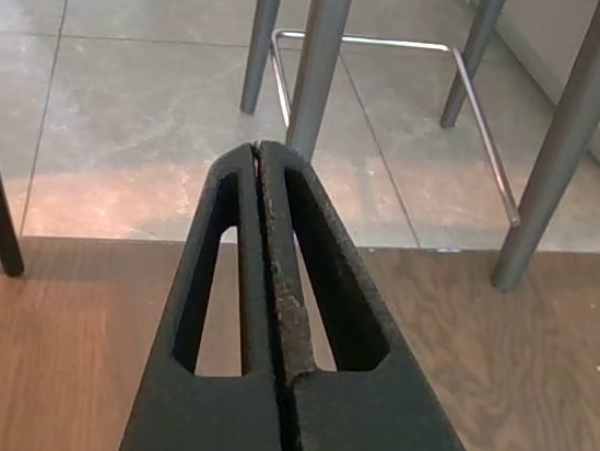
Point (106, 153) is less than 70 cm from camera, true?
1) No
2) Yes
1
How do point (171, 186) and point (361, 94) compare, which is closer to the camera?
1) point (361, 94)
2) point (171, 186)
2
What's the distance from my viewpoint to point (427, 107)?
1) 21 cm
2) 76 cm
3) 143 cm
4) 40 cm
3
i need the depth for point (119, 217)
1) 48 cm
2) 104 cm
2
Which of the two, point (515, 30) or point (434, 162), is further from the camera?
1) point (515, 30)
2) point (434, 162)
1
What is the true 3D distance from point (361, 94) to point (106, 153)?
1) 54 cm
2) 26 cm
1
Report the point-to-point distance between point (427, 107) and point (434, 162).
1) 2 cm
2) 9 cm
3) 5 cm
4) 18 cm
4
How much is the distance from point (515, 30) to point (171, 186)?
1) 57 cm
2) 87 cm
2
